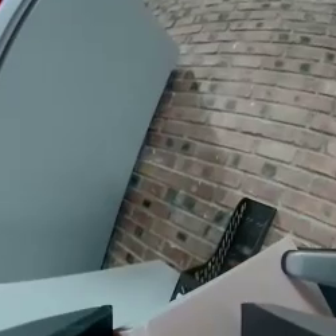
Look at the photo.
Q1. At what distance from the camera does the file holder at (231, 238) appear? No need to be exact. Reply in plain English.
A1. The camera is 51 cm from the file holder at (231, 238).

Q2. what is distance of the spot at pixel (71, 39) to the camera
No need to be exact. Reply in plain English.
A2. 45 cm, roughly.

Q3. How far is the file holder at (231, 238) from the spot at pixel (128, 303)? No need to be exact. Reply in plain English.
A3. That's roughly 32 cm.

